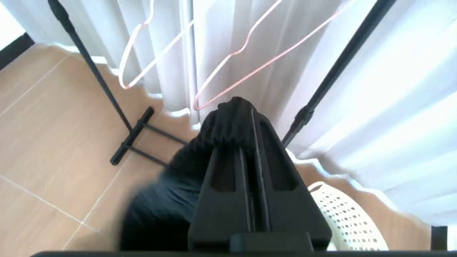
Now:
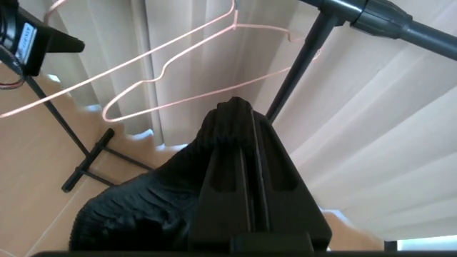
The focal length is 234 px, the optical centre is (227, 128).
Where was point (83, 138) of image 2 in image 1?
[127, 114]
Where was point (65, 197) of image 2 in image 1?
[113, 169]
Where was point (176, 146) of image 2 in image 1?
hidden
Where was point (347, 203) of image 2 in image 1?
[391, 184]
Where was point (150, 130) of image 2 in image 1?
[187, 108]
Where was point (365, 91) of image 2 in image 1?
[430, 54]
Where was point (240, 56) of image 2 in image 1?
[288, 23]
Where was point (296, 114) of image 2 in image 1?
[344, 86]
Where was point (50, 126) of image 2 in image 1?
[97, 104]
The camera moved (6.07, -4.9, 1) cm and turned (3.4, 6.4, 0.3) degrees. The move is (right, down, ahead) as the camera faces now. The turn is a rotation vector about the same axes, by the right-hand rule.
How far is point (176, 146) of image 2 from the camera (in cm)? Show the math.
Same point in image 1: hidden, so can't triangulate
Depth by eye ≈ 141.3 cm
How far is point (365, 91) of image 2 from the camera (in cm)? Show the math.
Same point in image 1: (430, 54)
Lens distortion: small
With the camera's turn undone = (430, 54) rotated by (-3.4, -6.4, -0.3) degrees = (385, 74)
Parallax in x = 385 − 365 = 20 px
Pixels from centre = 385 − 227 = 158 px
Depth = (focal length × move right − pixels from centre × move ahead) / parallax = (234 × 6.07 − 158 × 1) / 20 = (1420.38 − 158) / 20 = 1262.38 / 20 = 63.1 cm
